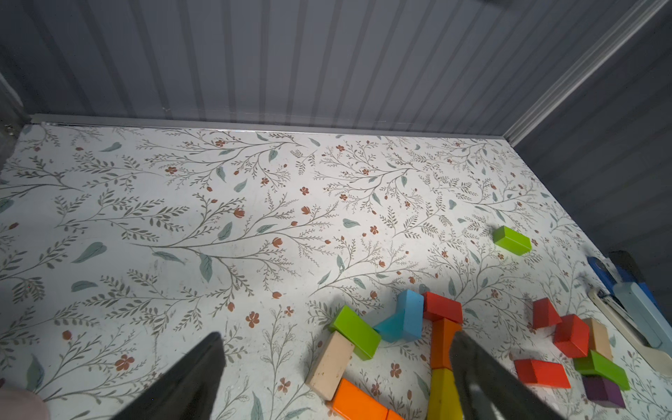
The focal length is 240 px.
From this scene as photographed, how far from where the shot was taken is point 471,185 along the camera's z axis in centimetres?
57.8

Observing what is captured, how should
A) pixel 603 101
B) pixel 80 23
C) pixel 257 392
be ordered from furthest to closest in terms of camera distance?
pixel 603 101, pixel 80 23, pixel 257 392

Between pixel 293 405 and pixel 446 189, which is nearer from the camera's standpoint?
pixel 293 405

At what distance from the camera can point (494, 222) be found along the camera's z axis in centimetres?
52.7

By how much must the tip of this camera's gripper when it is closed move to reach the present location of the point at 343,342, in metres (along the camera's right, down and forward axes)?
(0.009, 0.099, 0.187)

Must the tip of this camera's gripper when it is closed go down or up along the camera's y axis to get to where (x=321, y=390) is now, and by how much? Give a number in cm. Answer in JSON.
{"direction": "down", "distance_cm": 13.1}

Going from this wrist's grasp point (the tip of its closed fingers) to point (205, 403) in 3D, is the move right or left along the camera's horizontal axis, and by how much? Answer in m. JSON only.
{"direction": "left", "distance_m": 0.046}

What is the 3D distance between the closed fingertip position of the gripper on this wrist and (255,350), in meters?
0.230

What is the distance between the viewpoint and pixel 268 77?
0.441m

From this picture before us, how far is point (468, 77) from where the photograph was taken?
0.572 meters

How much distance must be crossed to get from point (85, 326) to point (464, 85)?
0.790m

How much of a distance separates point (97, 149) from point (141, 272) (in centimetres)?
20.9

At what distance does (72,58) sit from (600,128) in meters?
1.116

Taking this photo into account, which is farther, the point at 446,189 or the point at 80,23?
the point at 446,189

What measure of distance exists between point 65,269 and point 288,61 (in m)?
0.419

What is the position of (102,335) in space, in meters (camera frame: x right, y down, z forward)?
(-0.245, 0.124, 0.247)

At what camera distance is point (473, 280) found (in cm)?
42.4

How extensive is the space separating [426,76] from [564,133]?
0.493 m

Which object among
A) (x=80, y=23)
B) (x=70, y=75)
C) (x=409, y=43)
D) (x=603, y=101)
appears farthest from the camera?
(x=603, y=101)

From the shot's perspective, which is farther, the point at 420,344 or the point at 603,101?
the point at 603,101

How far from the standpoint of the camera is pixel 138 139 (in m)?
0.382

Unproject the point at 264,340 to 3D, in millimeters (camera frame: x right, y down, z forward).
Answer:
(-87, 148, 285)

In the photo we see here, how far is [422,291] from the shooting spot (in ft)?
1.255

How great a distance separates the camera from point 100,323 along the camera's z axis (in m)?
0.252

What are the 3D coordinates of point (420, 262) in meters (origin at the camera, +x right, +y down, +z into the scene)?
(0.148, 0.087, 0.412)

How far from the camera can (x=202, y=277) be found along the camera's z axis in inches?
11.93

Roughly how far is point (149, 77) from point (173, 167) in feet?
0.488
